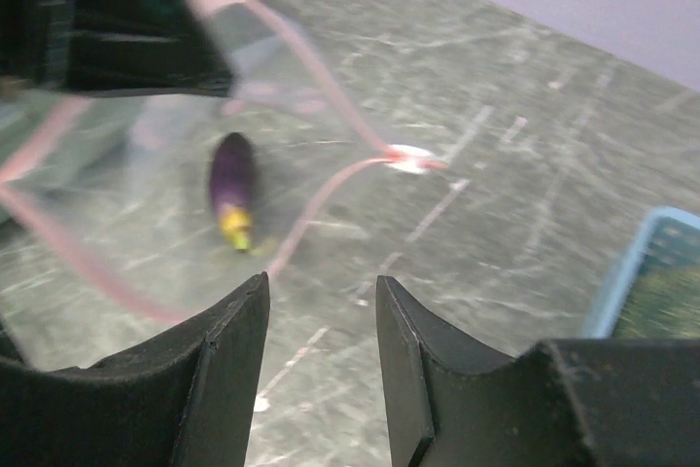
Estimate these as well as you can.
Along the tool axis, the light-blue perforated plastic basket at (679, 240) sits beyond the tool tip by 0.13 m.
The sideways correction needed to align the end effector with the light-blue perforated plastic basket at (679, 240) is 0.27 m to the right.
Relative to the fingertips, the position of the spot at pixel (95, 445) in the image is lower.
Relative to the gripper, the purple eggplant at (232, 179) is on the left.
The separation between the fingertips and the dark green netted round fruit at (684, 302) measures 0.26 m.
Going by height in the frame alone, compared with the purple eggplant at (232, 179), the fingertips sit lower.
